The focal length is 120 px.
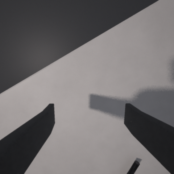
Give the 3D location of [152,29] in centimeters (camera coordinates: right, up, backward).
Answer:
(8.4, 7.6, -16.9)

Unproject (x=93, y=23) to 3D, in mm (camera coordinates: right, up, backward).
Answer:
(40, 458, -887)

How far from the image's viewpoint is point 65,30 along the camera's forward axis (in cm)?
88.3

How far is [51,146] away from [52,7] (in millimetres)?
947

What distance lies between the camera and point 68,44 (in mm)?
903

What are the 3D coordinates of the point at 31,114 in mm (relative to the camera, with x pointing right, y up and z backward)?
(-85, -42, -181)

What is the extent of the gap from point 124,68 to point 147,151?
139 millimetres

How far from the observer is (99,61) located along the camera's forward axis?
172 millimetres

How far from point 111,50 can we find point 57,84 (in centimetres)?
8.9

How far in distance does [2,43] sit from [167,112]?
3.534 feet

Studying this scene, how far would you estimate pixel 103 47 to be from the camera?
169mm

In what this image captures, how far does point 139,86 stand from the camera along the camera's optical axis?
0.18 metres

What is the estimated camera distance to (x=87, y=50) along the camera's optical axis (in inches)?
6.62

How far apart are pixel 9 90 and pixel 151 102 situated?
0.21 meters

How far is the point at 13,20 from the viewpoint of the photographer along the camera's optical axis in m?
0.84

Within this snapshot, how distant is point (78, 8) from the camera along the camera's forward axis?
862 millimetres

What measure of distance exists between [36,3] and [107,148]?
1016mm

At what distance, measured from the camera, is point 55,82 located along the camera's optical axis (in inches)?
6.84
